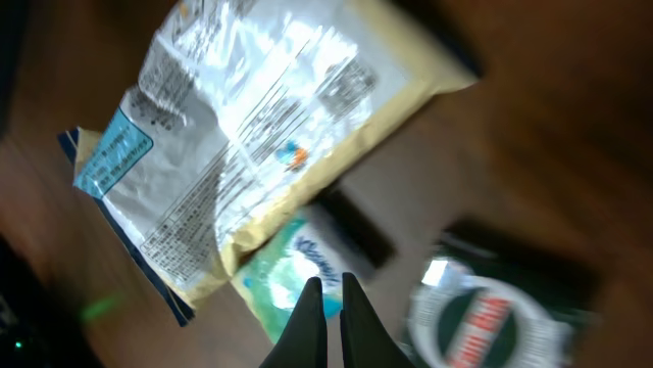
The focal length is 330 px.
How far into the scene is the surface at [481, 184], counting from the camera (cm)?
Around 15.6 cm
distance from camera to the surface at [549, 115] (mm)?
Around 140 mm
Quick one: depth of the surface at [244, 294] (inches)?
Around 7.7 in
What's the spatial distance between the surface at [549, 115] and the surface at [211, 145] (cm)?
Around 15.8 cm
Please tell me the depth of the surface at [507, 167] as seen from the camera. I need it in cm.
Around 15.0 cm
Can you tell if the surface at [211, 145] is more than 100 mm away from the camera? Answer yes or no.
Yes
